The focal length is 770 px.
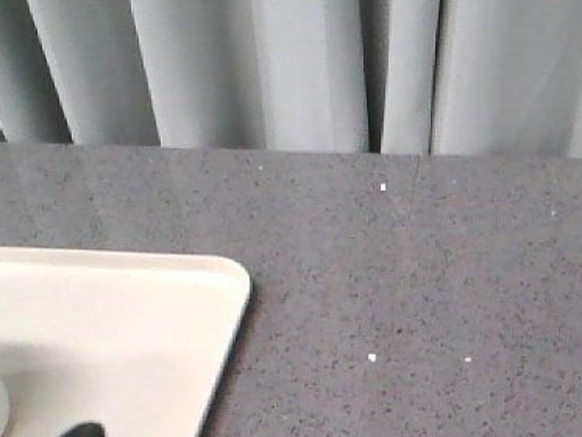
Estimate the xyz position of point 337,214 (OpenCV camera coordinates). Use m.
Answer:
(0.036, -0.003, 0.583)

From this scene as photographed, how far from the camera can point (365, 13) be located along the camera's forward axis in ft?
2.00

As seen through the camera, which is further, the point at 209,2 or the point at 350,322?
the point at 209,2

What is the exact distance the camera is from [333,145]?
2.158ft

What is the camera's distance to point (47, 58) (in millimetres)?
679

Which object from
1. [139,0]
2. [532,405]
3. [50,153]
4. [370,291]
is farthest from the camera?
[50,153]

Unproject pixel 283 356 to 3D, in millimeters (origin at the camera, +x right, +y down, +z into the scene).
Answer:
(-5, 85, 469)

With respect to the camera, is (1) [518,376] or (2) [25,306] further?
(2) [25,306]

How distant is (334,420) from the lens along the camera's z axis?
1.390 feet

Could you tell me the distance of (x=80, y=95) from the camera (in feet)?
2.29

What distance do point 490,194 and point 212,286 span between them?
0.22 m

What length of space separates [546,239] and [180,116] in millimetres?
330

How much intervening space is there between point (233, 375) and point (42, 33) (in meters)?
0.36

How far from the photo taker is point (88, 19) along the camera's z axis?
664 millimetres

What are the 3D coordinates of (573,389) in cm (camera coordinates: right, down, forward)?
(16.0, 9.7, 42.0)

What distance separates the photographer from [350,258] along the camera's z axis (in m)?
0.54

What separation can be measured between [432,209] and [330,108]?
12.9 cm

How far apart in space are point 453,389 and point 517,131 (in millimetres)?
282

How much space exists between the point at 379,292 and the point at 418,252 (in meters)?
0.05

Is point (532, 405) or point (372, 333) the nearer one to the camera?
point (532, 405)

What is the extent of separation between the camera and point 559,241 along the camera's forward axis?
0.53m

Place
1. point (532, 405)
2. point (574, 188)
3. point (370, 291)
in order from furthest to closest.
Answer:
point (574, 188)
point (370, 291)
point (532, 405)

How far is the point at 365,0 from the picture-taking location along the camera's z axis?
1.979ft
